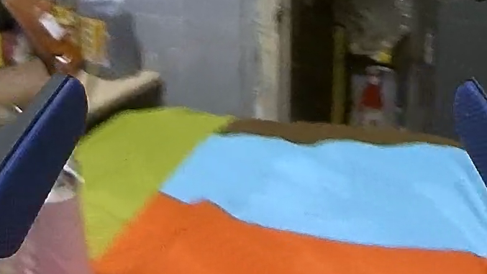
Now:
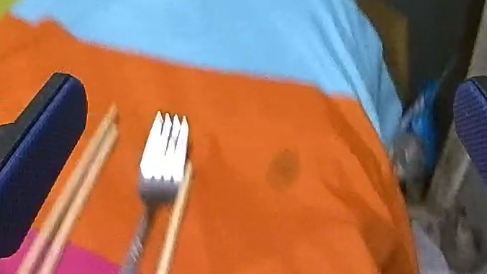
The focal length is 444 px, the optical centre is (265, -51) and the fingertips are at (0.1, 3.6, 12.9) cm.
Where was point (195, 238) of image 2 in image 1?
out of view
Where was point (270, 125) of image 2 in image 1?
out of view
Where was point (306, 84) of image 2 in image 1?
[462, 252]
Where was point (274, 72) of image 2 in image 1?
[432, 244]
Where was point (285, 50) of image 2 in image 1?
[438, 221]
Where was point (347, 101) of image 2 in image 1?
out of view
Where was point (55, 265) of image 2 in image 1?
out of view
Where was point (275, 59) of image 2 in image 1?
[430, 231]
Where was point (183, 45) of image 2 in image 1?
[343, 224]
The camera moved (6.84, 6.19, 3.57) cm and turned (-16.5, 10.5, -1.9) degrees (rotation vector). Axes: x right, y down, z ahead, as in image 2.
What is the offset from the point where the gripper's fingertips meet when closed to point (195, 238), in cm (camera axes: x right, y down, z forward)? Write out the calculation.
In image 1: out of view, so can't triangulate
Depth ≈ 19.8 cm
Right of the camera ≈ -3.7 cm
Down from the camera ≈ 15.4 cm
From the fingertips = (right, down, depth) - fingertips = (-3.7, 15.4, 19.8) - (0.1, 3.6, 12.9) = (-3.8, 11.8, 6.9) cm
Is that point where the fingertips would close? no
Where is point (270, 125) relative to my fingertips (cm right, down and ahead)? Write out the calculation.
In image 1: out of view, so can't triangulate
Depth ≈ 29.3 cm
Right of the camera ≈ 0.4 cm
Down from the camera ≈ 12.3 cm
From the fingertips = (right, down, depth) - fingertips = (0.4, 12.3, 29.3) - (0.1, 3.6, 12.9) = (0.3, 8.7, 16.4) cm
Is that point where the fingertips would close? no
